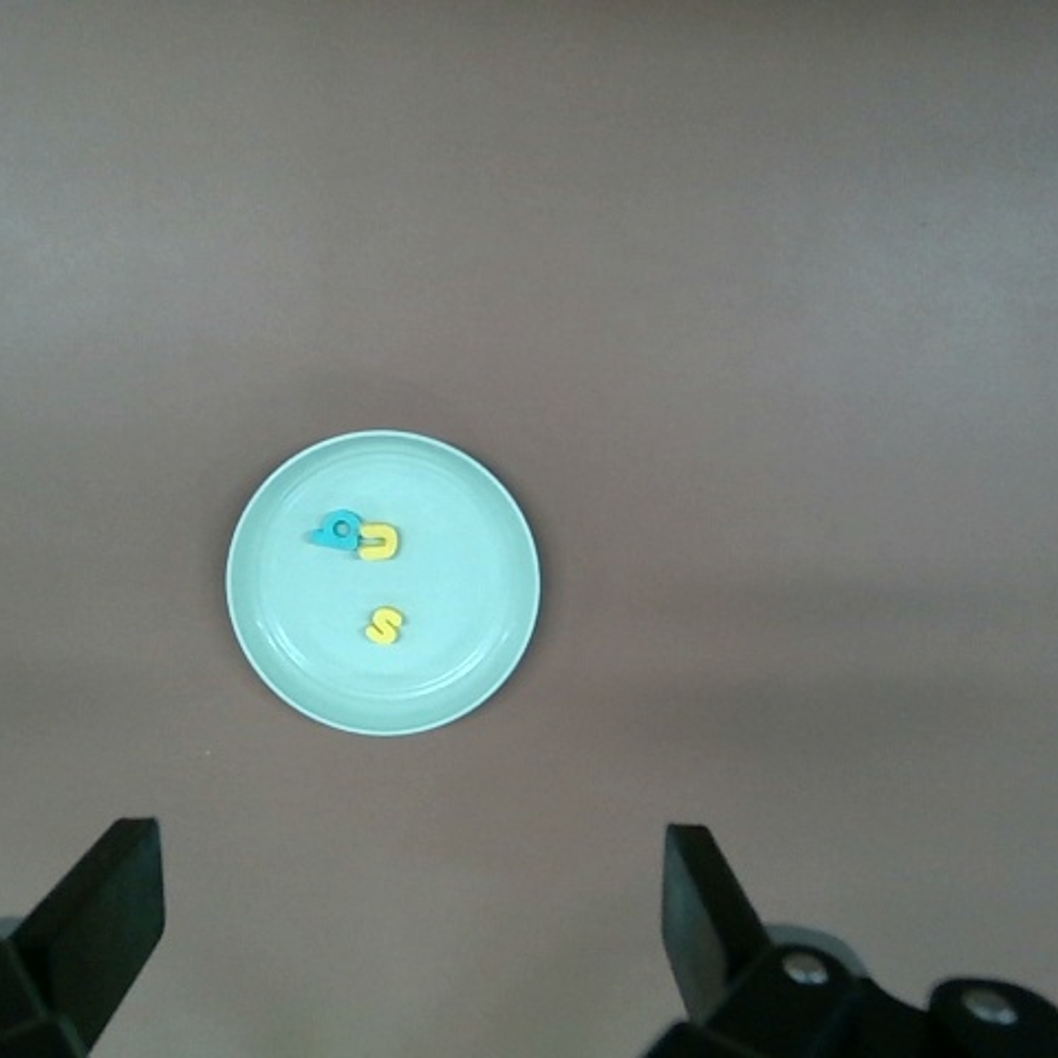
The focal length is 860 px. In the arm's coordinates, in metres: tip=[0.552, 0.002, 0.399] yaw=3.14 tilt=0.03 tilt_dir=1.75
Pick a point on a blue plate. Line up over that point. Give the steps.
Blue plate: at (459, 578)
Going straight down, the gripper lands at: (451, 535)
Error right in the image ≈ 0.005 m
Error up in the image ≈ -0.028 m
Image right, in the arm's axes = (cos(yaw), sin(yaw)) = (cos(3.14), sin(3.14)) = (-1.000, 0.002)
Image up, in the arm's axes = (-sin(yaw), cos(yaw)) = (-0.002, -1.000)
Move = error right × image right + error up × image up = 0.005 × (-1.000, 0.002) + (-0.028) × (-0.002, -1.000) = (-0.005, 0.028) m
New position = tip + move = (0.552, 0.002) + (-0.005, 0.028) = (0.547, 0.030) m
Length of the move = √((-0.005)² + 0.028²) = 0.028 m
Already lined up (within 0.02 m)? 0.028 ≥ 0.02, so no
